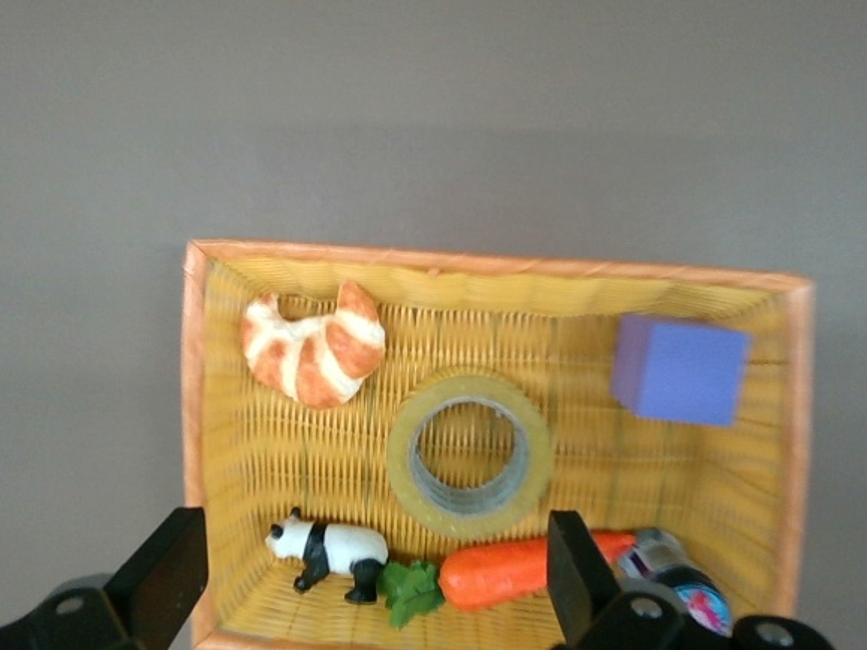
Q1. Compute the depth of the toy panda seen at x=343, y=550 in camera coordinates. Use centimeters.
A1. 41.8 cm

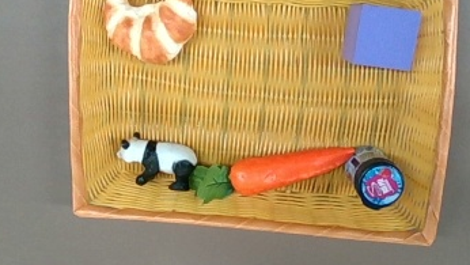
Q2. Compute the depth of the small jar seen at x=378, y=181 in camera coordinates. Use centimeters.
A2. 52.7 cm

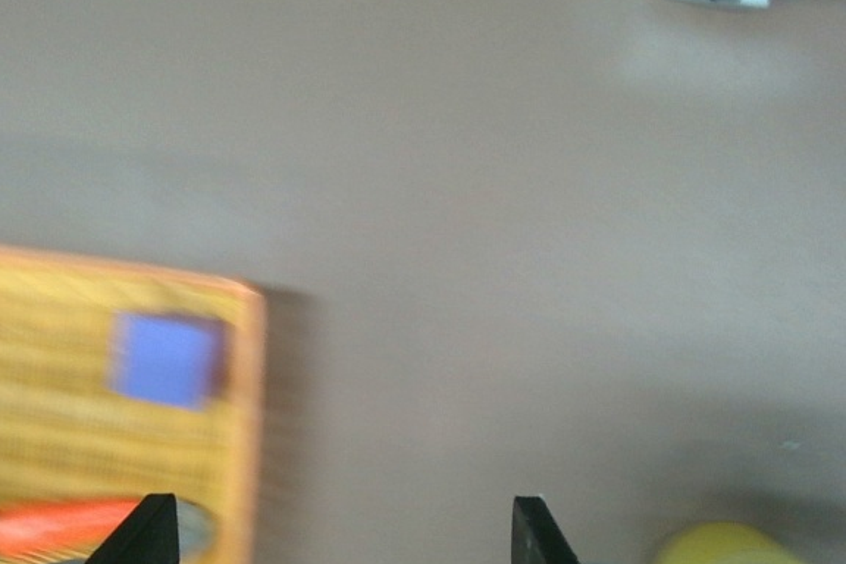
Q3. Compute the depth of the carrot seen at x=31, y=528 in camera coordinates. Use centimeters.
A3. 45.7 cm

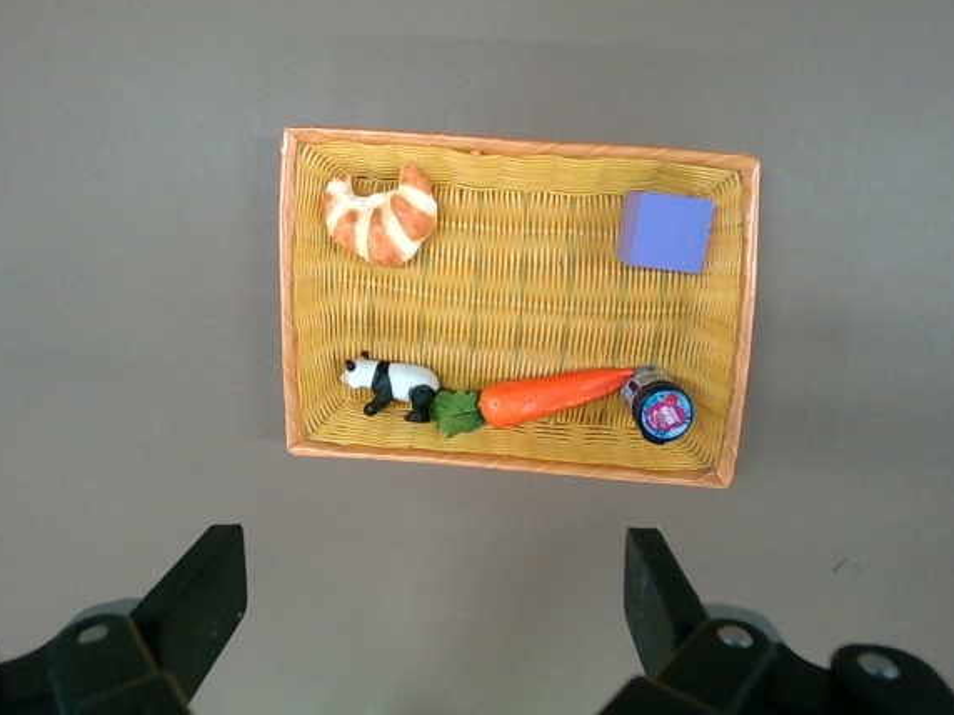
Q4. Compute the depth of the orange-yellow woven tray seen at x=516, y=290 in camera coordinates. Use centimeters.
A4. 60.3 cm

